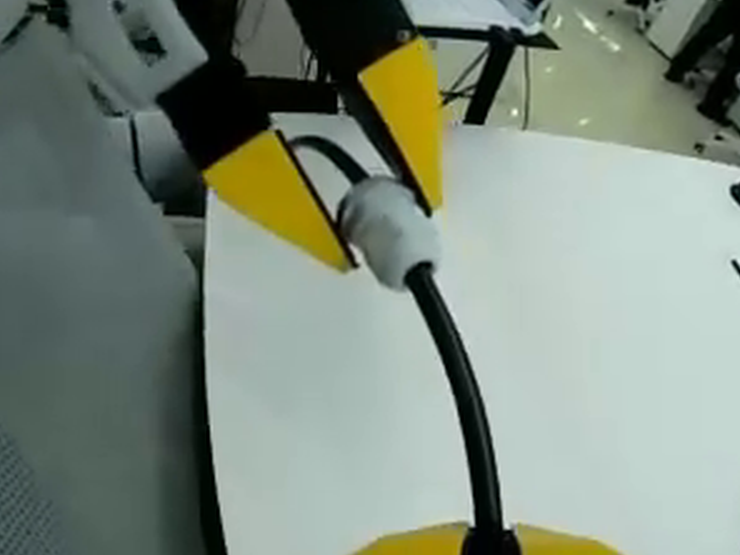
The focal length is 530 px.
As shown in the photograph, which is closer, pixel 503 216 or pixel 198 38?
pixel 198 38

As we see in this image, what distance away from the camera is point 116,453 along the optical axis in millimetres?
275

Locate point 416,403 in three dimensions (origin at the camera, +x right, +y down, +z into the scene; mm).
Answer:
(31, 90, 368)

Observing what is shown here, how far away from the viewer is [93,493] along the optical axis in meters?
0.244

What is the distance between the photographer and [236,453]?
12.67 inches

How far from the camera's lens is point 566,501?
331mm

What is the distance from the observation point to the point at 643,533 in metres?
0.317

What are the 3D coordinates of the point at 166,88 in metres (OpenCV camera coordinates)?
(-0.049, -0.042, 0.110)

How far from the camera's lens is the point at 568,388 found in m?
0.396

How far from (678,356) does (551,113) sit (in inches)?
85.69

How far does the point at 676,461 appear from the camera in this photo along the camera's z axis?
363 millimetres

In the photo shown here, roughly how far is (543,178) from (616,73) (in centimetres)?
295.8

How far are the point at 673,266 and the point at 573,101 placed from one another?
2.295 m

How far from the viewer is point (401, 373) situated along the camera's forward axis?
38.2 cm

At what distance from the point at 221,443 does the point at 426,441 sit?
0.456 ft

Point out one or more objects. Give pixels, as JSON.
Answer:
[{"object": "cable", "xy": [458, 388]}]

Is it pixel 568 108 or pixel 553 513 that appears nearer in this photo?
pixel 553 513

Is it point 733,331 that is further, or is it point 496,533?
point 733,331
